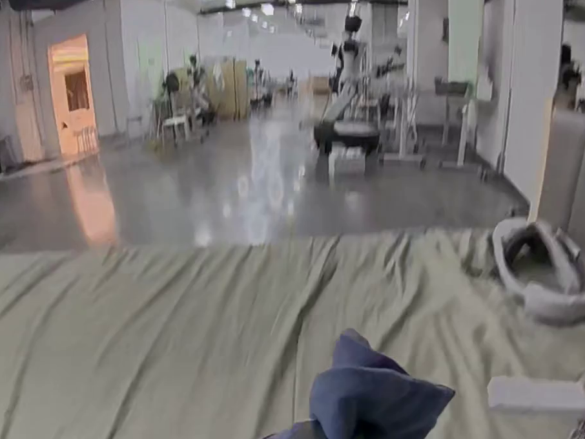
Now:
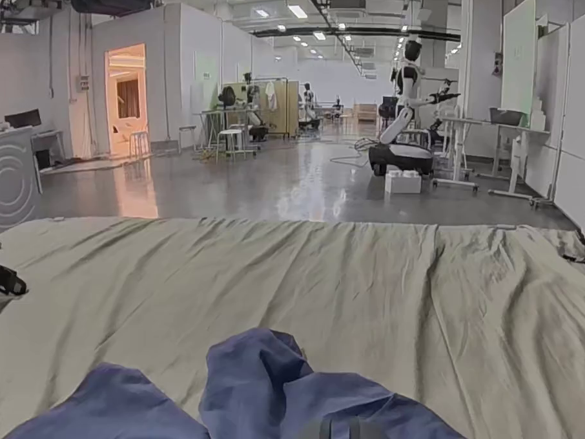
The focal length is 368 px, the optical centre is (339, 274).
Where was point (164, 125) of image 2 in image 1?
[111, 118]
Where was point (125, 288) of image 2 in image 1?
[31, 347]
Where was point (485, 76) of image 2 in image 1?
[433, 43]
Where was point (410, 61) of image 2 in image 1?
[350, 34]
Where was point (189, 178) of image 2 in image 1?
[141, 169]
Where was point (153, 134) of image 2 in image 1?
[102, 128]
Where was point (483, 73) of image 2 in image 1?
[431, 40]
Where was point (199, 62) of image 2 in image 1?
[143, 48]
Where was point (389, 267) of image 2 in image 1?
[266, 306]
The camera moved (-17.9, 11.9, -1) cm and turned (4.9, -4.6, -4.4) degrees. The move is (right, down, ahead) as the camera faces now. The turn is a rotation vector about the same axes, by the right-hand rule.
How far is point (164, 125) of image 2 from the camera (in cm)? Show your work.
In image 1: (111, 118)
Lens distortion: too large to triangulate
Estimated depth ~ 602.8 cm
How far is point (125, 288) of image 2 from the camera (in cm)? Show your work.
In image 1: (31, 347)
Lens distortion: too large to triangulate
Estimated depth ~ 58.1 cm
